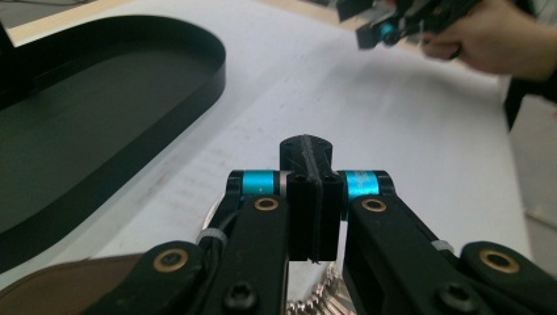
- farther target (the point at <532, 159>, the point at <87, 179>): The point at <532, 159>.
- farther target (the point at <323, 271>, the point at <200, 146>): The point at <200, 146>.
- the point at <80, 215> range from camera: 7in.
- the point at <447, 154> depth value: 10in.
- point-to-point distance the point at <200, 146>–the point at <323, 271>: 5in.
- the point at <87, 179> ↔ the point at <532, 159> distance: 66in.
